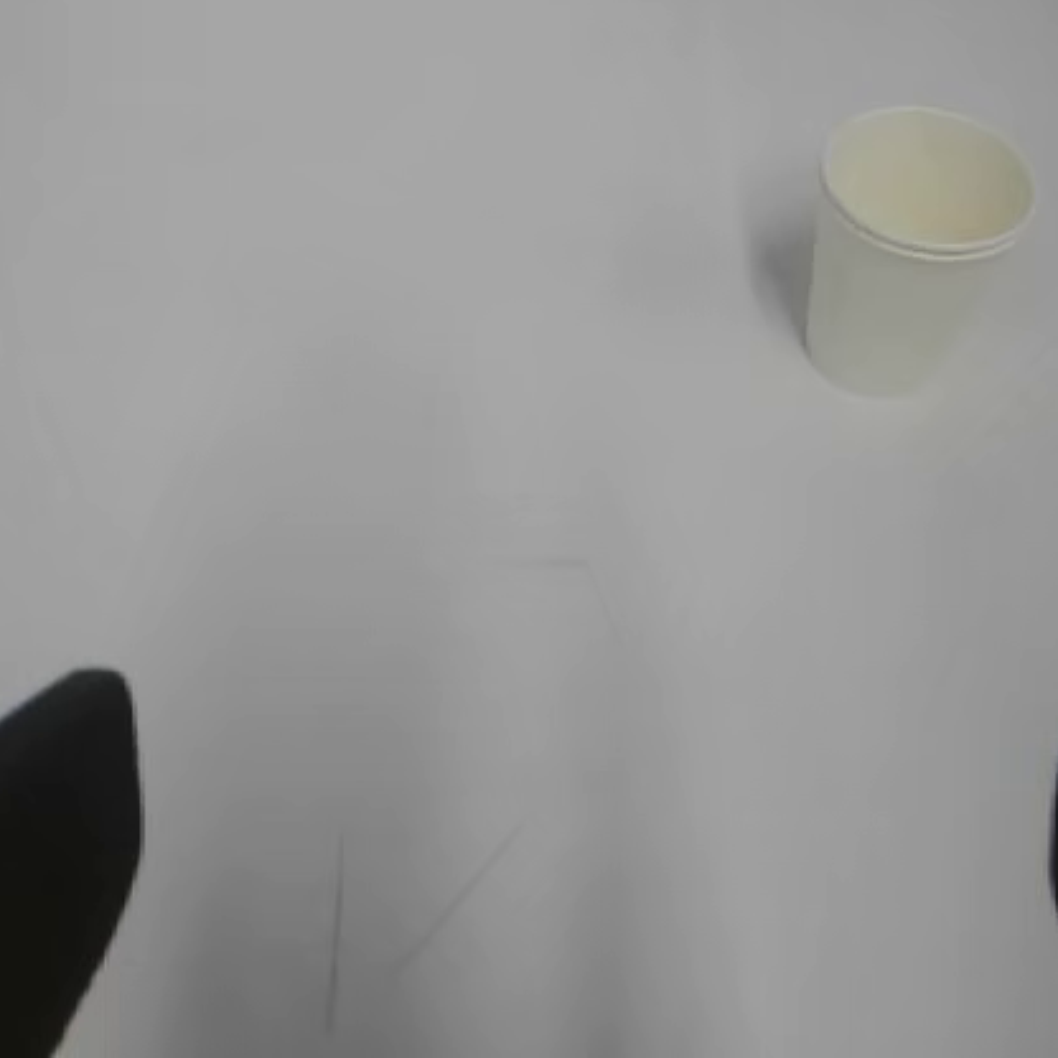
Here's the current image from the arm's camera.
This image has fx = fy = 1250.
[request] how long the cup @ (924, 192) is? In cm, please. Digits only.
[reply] 9.7
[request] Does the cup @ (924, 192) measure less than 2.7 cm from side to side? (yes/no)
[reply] no
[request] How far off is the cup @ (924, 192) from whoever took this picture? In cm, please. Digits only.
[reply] 44.3
